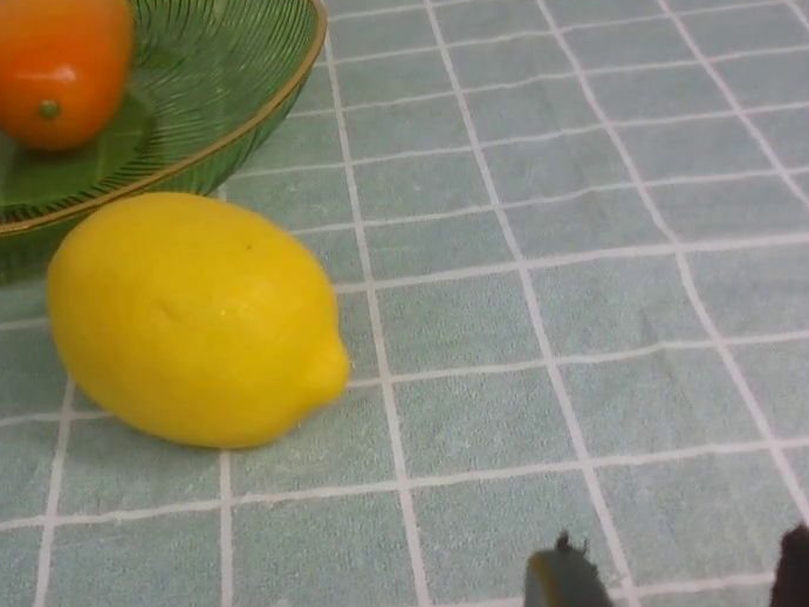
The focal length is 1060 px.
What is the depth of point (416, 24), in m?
0.47
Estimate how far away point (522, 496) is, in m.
0.28
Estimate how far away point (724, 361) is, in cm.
30.2
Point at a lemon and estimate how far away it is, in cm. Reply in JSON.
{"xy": [197, 318], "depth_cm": 26.1}
